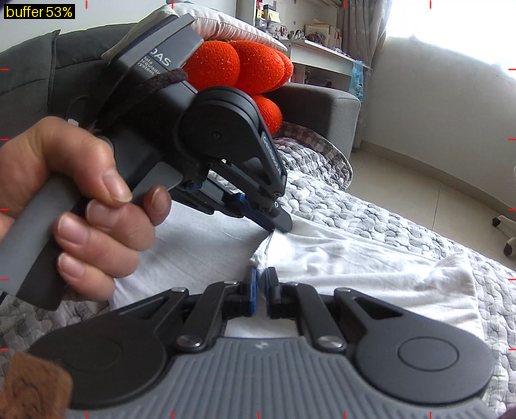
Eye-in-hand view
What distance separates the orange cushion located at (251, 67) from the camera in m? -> around 0.404 meters
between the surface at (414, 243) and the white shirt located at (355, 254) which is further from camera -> the surface at (414, 243)
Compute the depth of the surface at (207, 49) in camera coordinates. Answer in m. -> around 0.363 meters
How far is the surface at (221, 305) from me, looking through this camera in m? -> around 0.083 meters
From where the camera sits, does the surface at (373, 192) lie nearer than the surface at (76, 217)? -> no
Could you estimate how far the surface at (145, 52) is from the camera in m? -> around 0.090 meters
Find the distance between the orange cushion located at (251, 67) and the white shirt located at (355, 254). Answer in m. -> around 0.388 meters
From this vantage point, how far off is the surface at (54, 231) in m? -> around 0.077 meters
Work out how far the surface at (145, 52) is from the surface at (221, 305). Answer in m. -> around 0.121 meters
